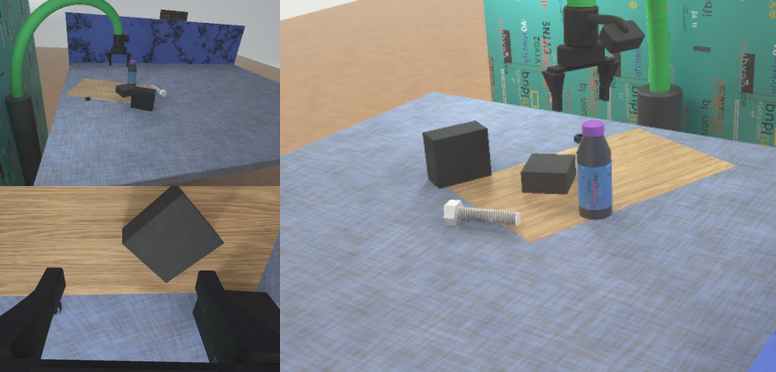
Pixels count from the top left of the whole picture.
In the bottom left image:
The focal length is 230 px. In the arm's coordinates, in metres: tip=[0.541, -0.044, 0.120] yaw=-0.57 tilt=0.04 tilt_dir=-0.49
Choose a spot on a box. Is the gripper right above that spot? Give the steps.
Box: at (170, 234)
Where the gripper would land: (127, 203)
Error right in the image ≈ 0.040 m
Error up in the image ≈ -0.018 m
Image right, in the arm's axes = (cos(yaw), sin(yaw)) = (cos(-0.57), sin(-0.57)) = (0.842, -0.540)
Image up, in the arm's axes = (-sin(yaw), cos(yaw)) = (0.540, 0.842)
Move = error right × image right + error up × image up = 0.040 × (0.842, -0.540) + (-0.018) × (0.540, 0.842) = (0.024, -0.037) m
New position = tip + move = (0.541, -0.044) + (0.024, -0.037) = (0.565, -0.081) m
Length of the move = √(0.024² + (-0.037)²) = 0.044 m
Lined up (within 0.02 m)? 0.044 ≥ 0.02, so no
